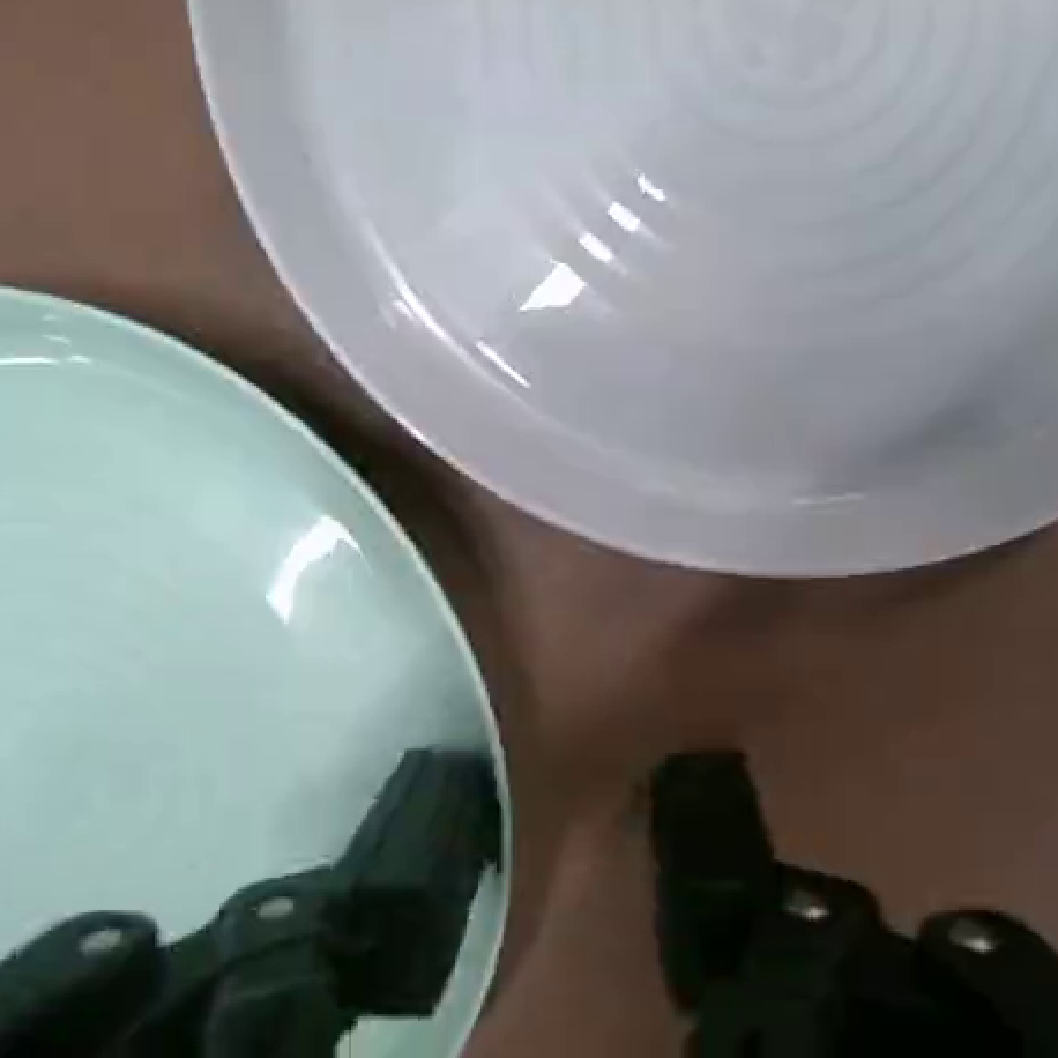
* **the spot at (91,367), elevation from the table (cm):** 0.0
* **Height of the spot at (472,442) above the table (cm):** 1.5
